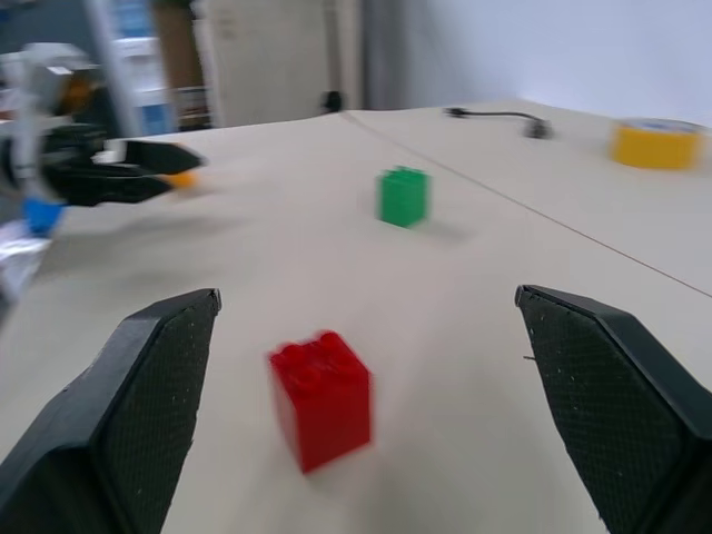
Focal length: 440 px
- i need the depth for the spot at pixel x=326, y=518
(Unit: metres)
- 0.153 metres
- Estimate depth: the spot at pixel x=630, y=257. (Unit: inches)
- 12.2 inches
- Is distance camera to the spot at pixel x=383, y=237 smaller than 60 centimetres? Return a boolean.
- true
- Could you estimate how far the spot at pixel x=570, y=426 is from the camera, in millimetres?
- 79 millimetres
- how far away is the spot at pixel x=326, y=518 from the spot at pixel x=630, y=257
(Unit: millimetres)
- 277 millimetres
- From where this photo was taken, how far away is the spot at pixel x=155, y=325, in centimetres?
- 7.3 centimetres
